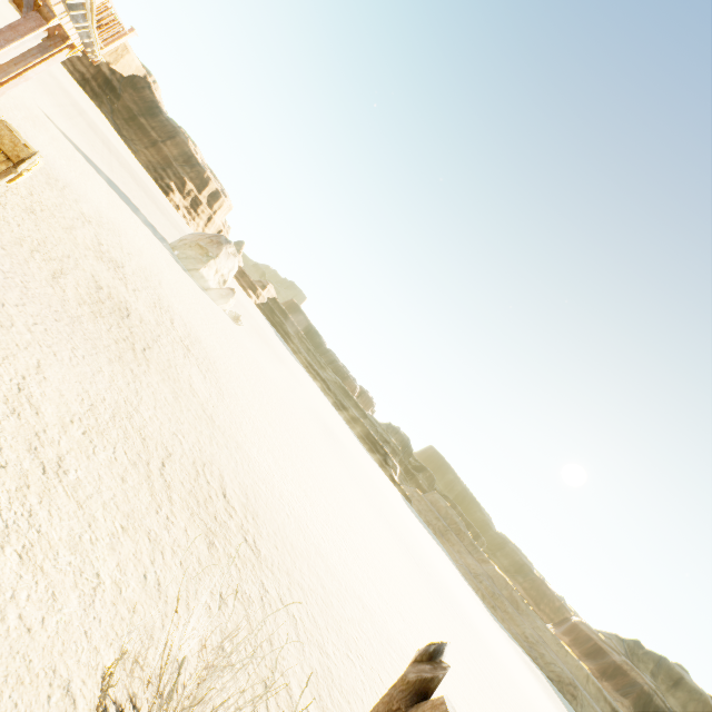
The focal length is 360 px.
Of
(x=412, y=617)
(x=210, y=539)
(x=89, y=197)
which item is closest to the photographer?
(x=210, y=539)

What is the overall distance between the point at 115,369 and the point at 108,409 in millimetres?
1304

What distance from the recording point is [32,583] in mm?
2811

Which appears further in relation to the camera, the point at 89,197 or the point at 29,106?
the point at 29,106

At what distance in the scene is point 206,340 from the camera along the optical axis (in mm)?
14867

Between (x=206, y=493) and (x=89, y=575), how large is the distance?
293cm

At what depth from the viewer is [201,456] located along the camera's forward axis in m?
7.00

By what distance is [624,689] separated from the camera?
7231cm

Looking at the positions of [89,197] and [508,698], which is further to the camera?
[508,698]

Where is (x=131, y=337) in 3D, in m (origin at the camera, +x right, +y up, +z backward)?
(-5.06, 0.41, -8.04)

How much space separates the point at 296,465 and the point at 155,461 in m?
8.60

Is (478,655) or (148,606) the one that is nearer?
(148,606)

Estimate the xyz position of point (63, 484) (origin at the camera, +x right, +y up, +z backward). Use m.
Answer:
(-3.04, -1.34, -3.71)

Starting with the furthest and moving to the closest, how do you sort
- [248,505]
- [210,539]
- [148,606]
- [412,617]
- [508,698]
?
[508,698] > [412,617] > [248,505] > [210,539] > [148,606]

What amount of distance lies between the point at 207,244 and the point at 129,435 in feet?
82.9

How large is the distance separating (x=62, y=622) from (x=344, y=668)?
5202 mm

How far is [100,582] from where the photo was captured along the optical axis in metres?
3.32

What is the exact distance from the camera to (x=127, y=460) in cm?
490

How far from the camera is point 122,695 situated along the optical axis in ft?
9.26

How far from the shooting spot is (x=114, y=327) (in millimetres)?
7562

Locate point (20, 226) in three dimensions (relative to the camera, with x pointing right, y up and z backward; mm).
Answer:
(-6573, 2540, -6977)

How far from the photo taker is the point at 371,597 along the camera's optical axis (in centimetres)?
1036

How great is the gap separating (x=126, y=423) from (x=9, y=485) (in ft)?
7.70
